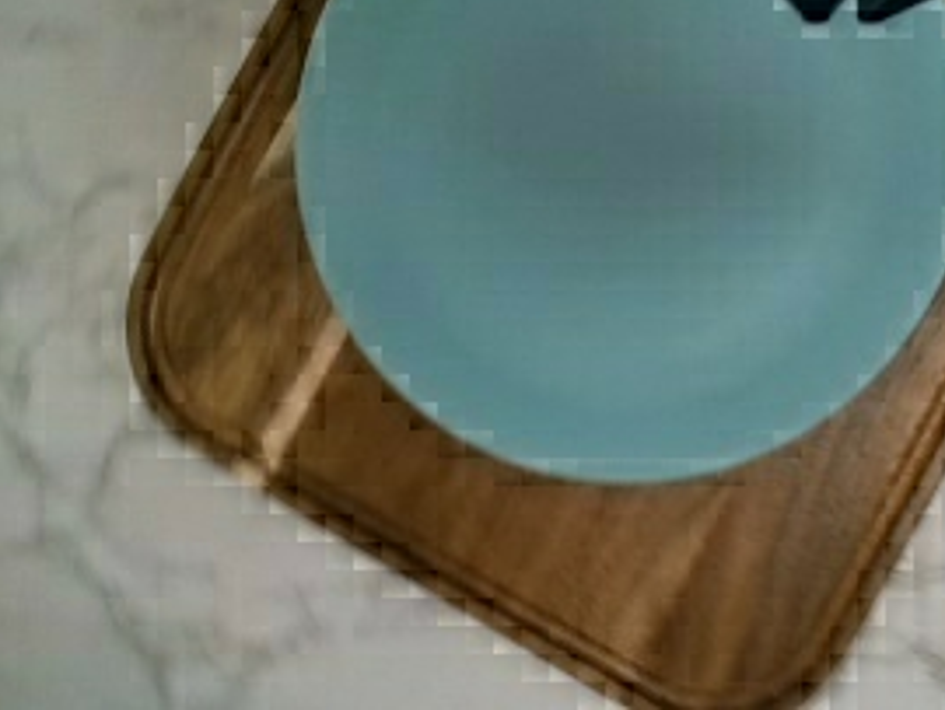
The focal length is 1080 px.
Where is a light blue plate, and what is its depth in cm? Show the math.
Pixel: (638, 176)
Edges: (314, 47), (919, 320)
Size in pixels = √((919 − 314)² + (320 − 47)²) = 664 px
Real size ≈ 25.0 cm
Depth = focal length × real size / size in pixels = 1080 × 25.0 / 664 = 40.7 cm
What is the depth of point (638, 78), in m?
0.417
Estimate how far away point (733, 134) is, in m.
0.412
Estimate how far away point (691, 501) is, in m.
0.411
